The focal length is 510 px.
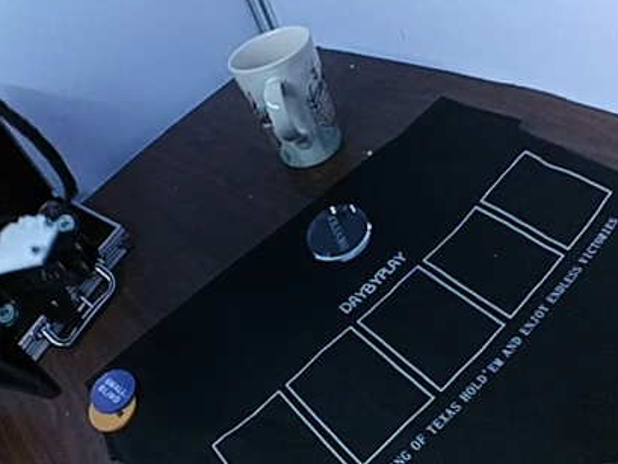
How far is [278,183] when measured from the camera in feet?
1.887

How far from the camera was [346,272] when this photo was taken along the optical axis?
0.447 meters

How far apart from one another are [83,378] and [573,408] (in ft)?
1.464

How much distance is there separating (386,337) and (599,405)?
6.66 inches

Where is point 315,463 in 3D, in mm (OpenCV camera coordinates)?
(1, 164, 340)

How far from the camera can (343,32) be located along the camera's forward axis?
0.748m

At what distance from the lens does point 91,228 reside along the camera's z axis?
0.616 m

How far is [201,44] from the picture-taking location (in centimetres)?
82.9

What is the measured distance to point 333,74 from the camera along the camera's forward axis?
27.96 inches

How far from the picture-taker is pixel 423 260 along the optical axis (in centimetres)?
42.6

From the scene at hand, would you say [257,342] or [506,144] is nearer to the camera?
[257,342]

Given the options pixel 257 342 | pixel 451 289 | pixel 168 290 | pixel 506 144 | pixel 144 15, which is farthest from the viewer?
pixel 144 15

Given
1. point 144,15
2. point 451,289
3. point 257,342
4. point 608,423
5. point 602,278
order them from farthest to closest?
point 144,15 → point 257,342 → point 451,289 → point 602,278 → point 608,423

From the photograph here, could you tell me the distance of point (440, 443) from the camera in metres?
0.317

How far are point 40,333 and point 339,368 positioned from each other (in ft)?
1.149

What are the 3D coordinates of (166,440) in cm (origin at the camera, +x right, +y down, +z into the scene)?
(-12.1, 17.1, 39.2)

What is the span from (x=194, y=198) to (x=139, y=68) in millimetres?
302

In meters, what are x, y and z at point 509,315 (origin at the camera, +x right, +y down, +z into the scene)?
(0.150, 0.063, 0.361)

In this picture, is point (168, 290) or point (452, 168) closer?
point (452, 168)

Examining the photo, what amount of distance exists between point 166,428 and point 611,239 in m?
0.398

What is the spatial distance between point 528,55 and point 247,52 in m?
0.316

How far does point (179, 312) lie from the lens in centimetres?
48.2
